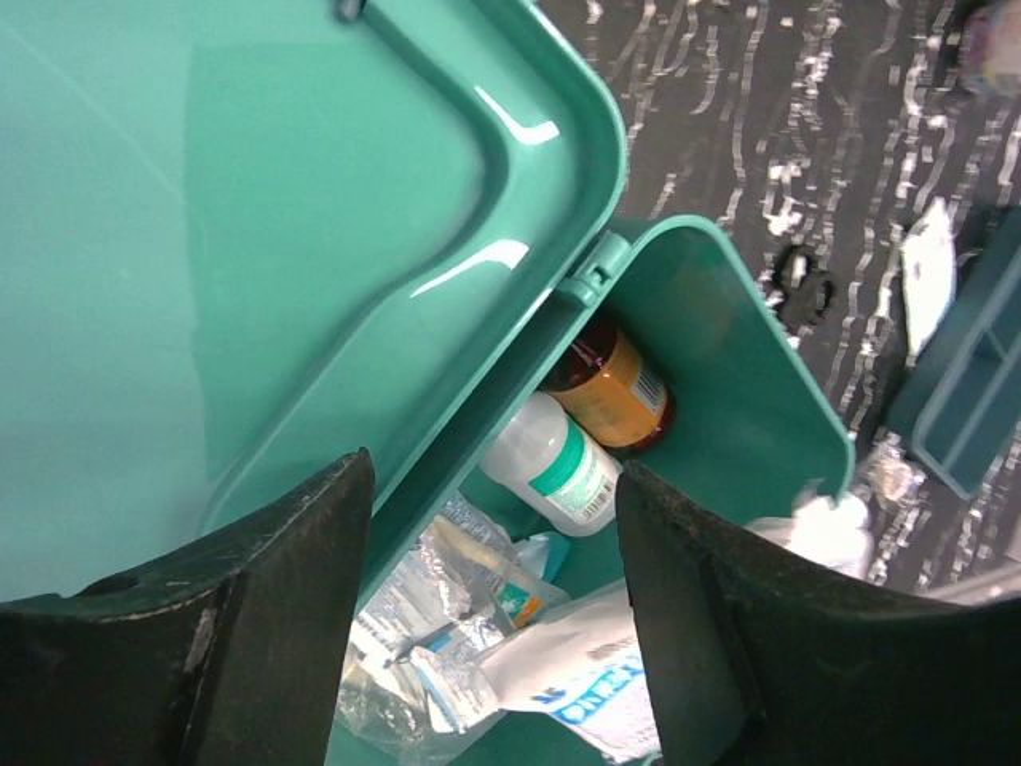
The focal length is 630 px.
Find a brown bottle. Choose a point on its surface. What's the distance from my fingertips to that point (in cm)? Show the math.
Where the fingertips would meet: pixel (491, 466), depth ~ 14.9 cm
Brown bottle: pixel (622, 402), depth ~ 28.2 cm
Forward = object depth - fingertip depth = 28.2 - 14.9 = 13.3 cm
Right of the fingertips ~ 5.7 cm
Down from the fingertips ~ -1.2 cm
Total distance = sqrt(forward**2 + right**2 + down**2) = sqrt(13.3**2 + 5.7**2 + (-1.2)**2) = 14.5 cm
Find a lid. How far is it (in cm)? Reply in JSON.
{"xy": [284, 222], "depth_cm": 15.6}
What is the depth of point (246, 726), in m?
0.078
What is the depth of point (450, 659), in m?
0.222
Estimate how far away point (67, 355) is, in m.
0.145
